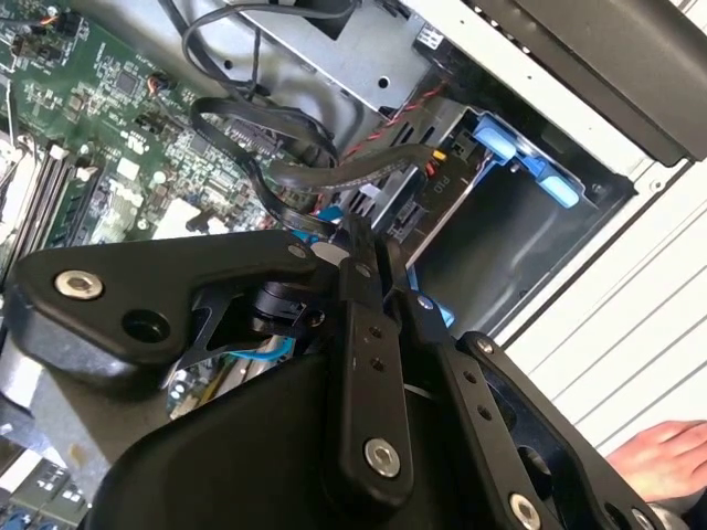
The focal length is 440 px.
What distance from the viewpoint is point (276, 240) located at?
0.113 m

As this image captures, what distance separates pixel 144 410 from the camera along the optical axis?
7.0 cm

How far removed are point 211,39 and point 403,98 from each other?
0.507ft

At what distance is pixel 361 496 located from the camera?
0.061 metres

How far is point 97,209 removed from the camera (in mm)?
324

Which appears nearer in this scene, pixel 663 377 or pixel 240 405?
pixel 240 405

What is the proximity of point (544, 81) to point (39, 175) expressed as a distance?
0.329 metres

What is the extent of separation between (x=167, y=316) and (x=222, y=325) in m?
0.031

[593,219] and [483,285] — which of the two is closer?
[593,219]

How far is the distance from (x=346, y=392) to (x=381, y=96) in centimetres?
17.1

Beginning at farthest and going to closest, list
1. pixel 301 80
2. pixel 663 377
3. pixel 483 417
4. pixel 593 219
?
pixel 663 377, pixel 301 80, pixel 593 219, pixel 483 417

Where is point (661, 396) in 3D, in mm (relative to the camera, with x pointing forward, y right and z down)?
(398, 284, 123)

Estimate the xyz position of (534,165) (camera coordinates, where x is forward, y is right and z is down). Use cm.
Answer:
(18.2, 7.6, -4.1)

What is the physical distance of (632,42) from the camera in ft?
0.450

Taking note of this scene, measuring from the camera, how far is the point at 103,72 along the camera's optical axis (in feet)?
0.940

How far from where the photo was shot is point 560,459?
9.1 cm

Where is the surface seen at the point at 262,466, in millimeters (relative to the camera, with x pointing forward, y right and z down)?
(64, -13, 30)

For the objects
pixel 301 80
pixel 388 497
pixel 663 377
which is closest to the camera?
pixel 388 497

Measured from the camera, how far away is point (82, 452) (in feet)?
0.212

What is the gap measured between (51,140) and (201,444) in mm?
321

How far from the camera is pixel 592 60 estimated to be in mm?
138

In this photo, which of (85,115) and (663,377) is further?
(663,377)

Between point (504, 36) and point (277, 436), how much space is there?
0.135 metres
